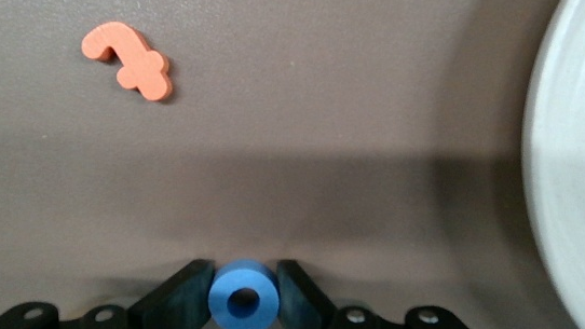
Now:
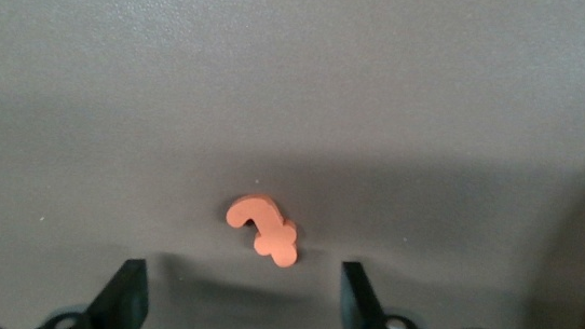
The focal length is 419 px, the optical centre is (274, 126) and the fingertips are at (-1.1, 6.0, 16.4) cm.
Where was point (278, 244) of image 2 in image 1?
[143, 72]
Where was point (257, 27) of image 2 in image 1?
out of view
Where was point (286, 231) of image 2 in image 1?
[151, 57]
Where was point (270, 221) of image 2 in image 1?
[132, 47]
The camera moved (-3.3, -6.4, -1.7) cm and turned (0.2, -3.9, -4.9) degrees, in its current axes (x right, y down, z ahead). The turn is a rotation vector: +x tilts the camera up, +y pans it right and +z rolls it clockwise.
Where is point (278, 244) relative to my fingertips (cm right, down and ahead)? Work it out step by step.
In image 1: (143, 72)
Lens distortion: small
With the camera's turn undone = (143, 72) rotated by (-0.2, 3.9, 4.9) degrees = (179, 65)
Parallax in y = 65 - 244 = -179 px
Pixels from centre = 65 - 126 = -61 px
Depth = (focal length * move down - pixels from centre * move ahead) / parallax = (419 * (-6.4) - (-61) * (-1.7)) / (-179) = (-2681.6 - 103.7) / (-179) = -2785.3 / (-179) = 15.6 cm
Right of the camera = (x - centre x) * depth / focal length = (278 - 274) * 15.6 / 419 = 0.1 cm
Down from the camera = (y - centre y) * depth / focal length = (244 - 126) * 15.6 / 419 = 4.4 cm
Offset = (right, down, depth) - fingertips = (0.1, 4.4, 15.6) - (-1.1, 6.0, 16.4) = (1.2, -1.6, -0.8) cm
Between the fingers? maybe
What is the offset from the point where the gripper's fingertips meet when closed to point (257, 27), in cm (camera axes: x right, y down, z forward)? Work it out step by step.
In image 1: out of view, so can't triangulate
Depth ~ 15.7 cm
Right of the camera = (x - centre x) * depth / focal length = (257 - 274) * 15.7 / 419 = -0.6 cm
Down from the camera = (y - centre y) * depth / focal length = (27 - 126) * 15.7 / 419 = -3.7 cm
Offset = (right, down, depth) - fingertips = (-0.6, -3.7, 15.7) - (-1.1, 6.0, 16.4) = (0.5, -9.7, -0.7) cm
Between the fingers? no
